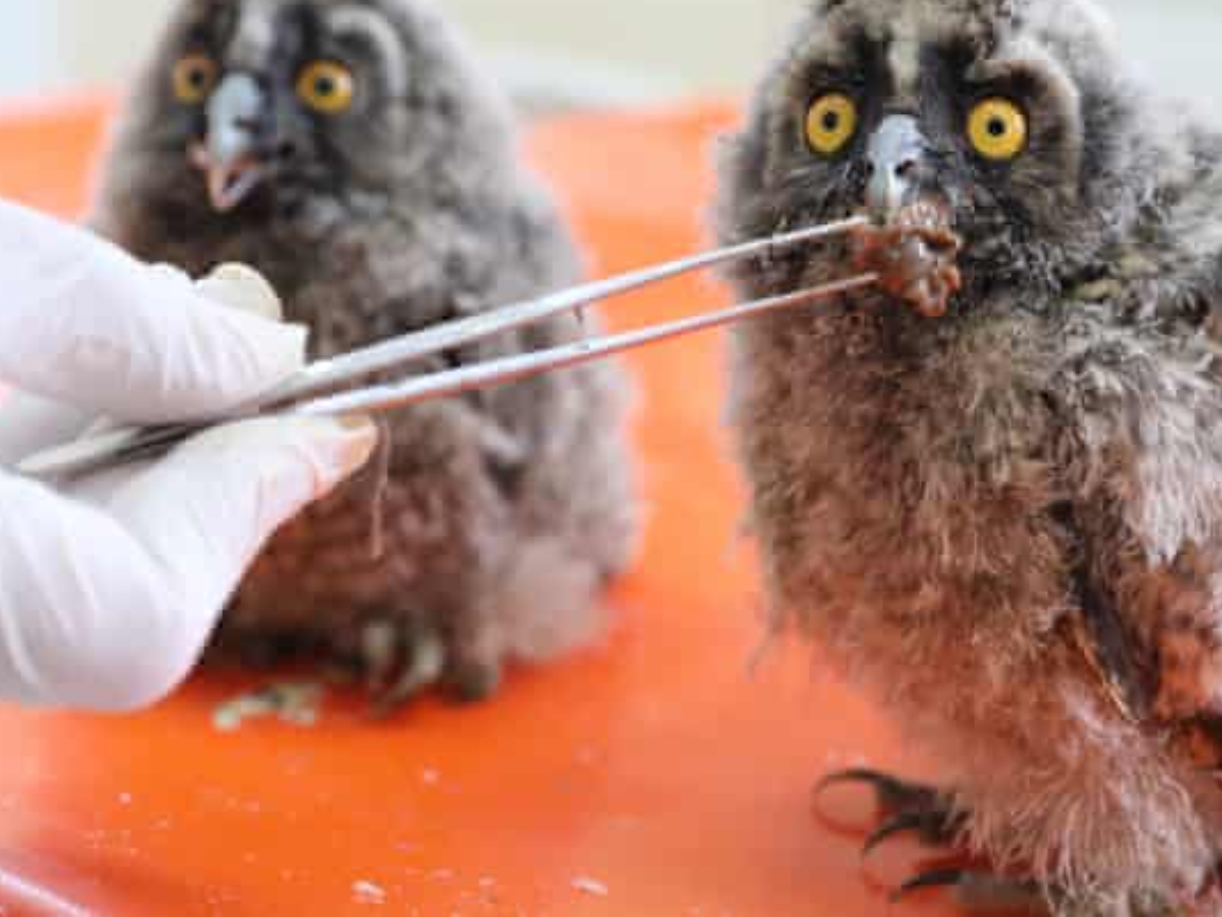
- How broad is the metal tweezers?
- Approx. 1.2 cm
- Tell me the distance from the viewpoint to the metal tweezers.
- Approx. 59.9 cm
